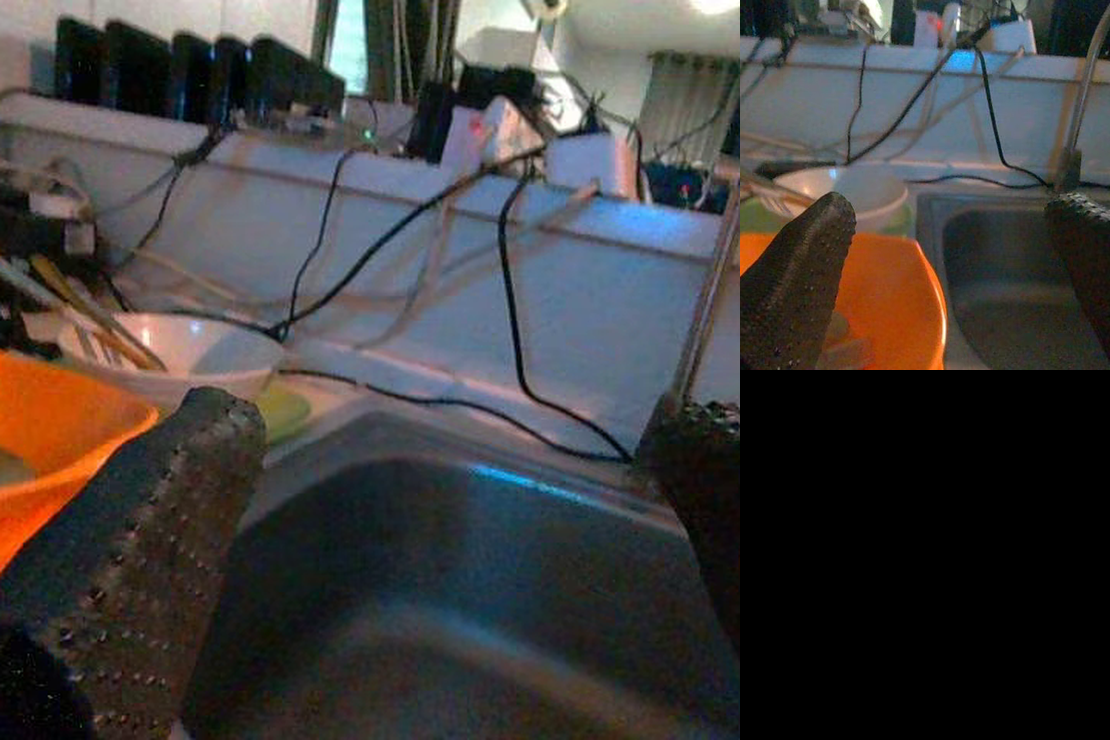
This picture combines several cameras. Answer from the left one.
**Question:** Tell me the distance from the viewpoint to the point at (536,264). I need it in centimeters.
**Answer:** 54.7cm.

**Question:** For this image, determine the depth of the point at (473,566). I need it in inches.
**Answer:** 20.7in.

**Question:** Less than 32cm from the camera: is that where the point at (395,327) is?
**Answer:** No.

